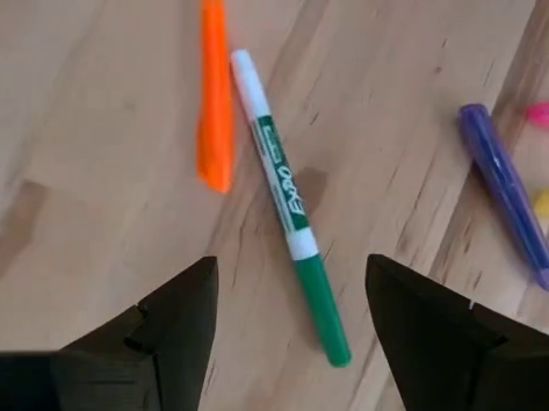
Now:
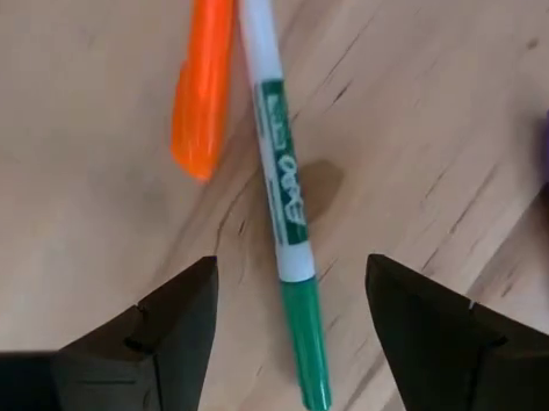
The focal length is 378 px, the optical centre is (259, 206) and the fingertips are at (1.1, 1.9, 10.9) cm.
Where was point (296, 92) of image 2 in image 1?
[282, 122]
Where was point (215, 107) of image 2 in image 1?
[226, 140]
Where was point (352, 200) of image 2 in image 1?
[336, 193]
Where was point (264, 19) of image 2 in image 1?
[252, 77]
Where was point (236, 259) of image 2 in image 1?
[256, 251]
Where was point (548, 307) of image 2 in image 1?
[501, 254]
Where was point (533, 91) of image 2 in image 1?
[447, 101]
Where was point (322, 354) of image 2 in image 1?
[336, 316]
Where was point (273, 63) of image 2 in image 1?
[263, 105]
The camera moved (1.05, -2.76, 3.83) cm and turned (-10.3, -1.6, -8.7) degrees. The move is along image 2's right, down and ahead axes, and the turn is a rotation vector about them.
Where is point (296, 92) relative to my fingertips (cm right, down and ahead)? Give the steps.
Same point in image 1: (282, 122)
Lens distortion: small
Corrected for the turn = (282, 122) rotated by (10.3, 1.6, 8.7) degrees = (313, 53)
Parallax in y = 53 - 92 = -39 px
Pixels from centre = 53 - 206 = -153 px
Depth = (focal length * move down - pixels from centre * move ahead) / parallax = (378 * (-2.76) - (-153) * 3.83) / (-39) = (-1043.28 - (-585.99)) / (-39) = -457.29 / (-39) = 11.7 cm
Right of the camera = (x - centre x) * depth / focal length = (296 - 259) * 11.7 / 378 = 1.1 cm
Down from the camera = (y - centre y) * depth / focal length = (92 - 206) * 11.7 / 378 = -3.5 cm
Offset = (right, down, depth) - fingertips = (1.1, -3.5, 11.7) - (1.1, 1.9, 10.9) = (0.0, -5.4, 0.8) cm
Would the fingertips close on that exact spot? no
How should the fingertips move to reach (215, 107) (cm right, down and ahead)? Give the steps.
Same point in image 1: (226, 140)
Lens distortion: small
Corrected for the turn = (226, 140) rotated by (10.3, 1.6, 8.7) degrees = (251, 64)
Parallax in y = 64 - 107 = -43 px
Pixels from centre = 64 - 206 = -142 px
Depth = (focal length * move down - pixels from centre * move ahead) / parallax = (378 * (-2.76) - (-142) * 3.83) / (-43) = (-1043.28 - (-543.86)) / (-43) = -499.42 / (-43) = 11.6 cm
Right of the camera = (x - centre x) * depth / focal length = (215 - 259) * 11.6 / 378 = -1.4 cm
Down from the camera = (y - centre y) * depth / focal length = (107 - 206) * 11.6 / 378 = -3.0 cm
Offset = (right, down, depth) - fingertips = (-1.4, -3.0, 11.6) - (1.1, 1.9, 10.9) = (-2.5, -4.9, 0.7) cm
Would the fingertips close on that exact spot? no
